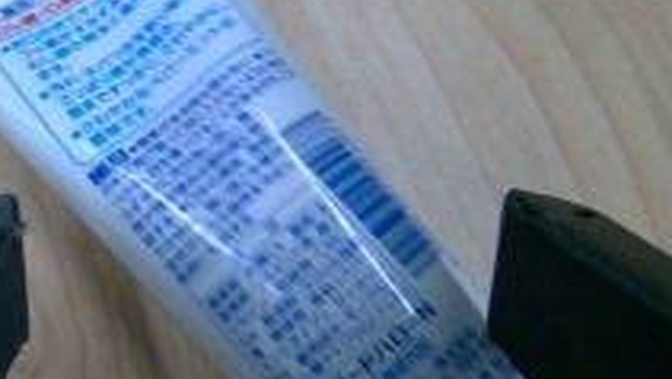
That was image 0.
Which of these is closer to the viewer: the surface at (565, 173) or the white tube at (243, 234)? the white tube at (243, 234)
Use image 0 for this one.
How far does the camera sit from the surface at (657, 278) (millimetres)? 79 mm
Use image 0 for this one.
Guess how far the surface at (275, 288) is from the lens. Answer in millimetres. 115 mm
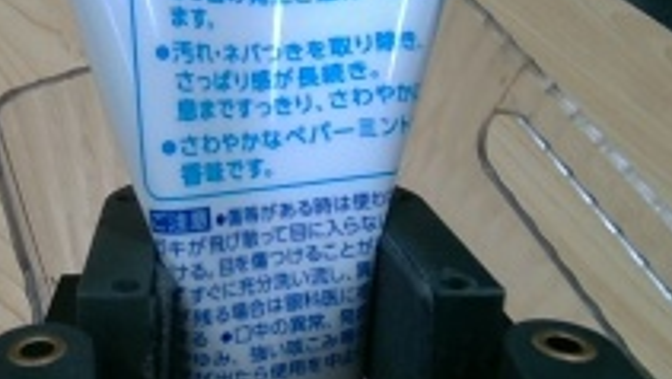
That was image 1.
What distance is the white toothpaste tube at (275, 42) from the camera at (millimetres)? 77 mm
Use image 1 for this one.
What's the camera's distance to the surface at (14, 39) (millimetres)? 261 mm
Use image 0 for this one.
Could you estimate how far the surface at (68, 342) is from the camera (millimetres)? 124 mm
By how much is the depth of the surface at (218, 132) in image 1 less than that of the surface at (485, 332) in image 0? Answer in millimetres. 26 mm
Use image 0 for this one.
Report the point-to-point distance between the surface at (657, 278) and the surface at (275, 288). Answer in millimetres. 56 mm
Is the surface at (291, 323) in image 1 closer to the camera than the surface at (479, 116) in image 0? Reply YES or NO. YES
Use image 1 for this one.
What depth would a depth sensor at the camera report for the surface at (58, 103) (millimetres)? 114 mm
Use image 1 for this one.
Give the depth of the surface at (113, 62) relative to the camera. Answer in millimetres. 75 mm
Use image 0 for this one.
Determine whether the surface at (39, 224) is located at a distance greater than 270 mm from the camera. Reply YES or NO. NO
